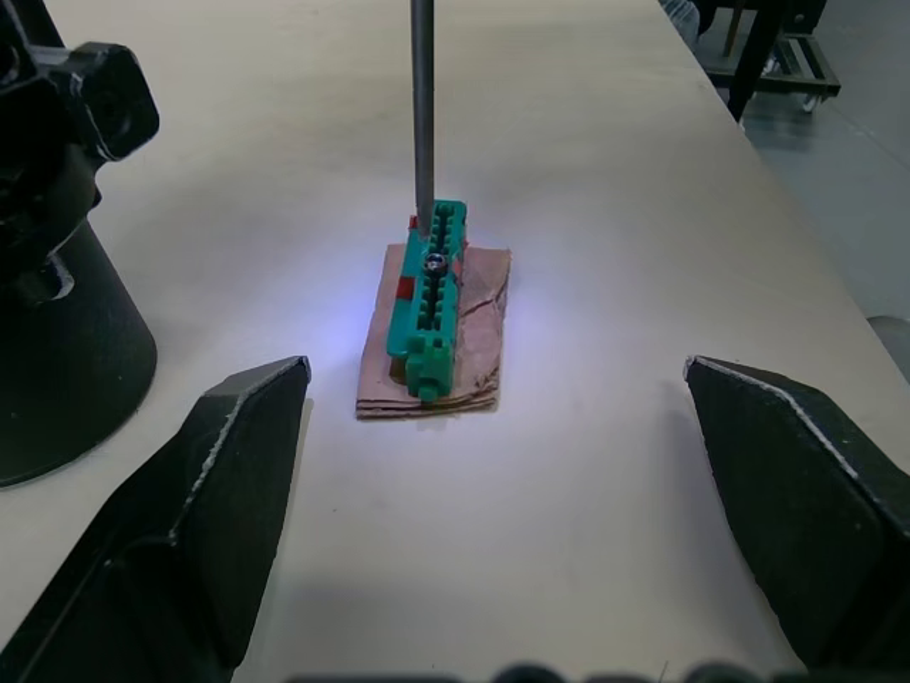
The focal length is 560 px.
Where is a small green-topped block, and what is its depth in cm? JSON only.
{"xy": [421, 340], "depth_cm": 10.0}
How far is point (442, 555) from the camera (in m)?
0.090
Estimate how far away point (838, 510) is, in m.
0.063
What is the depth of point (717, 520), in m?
0.093
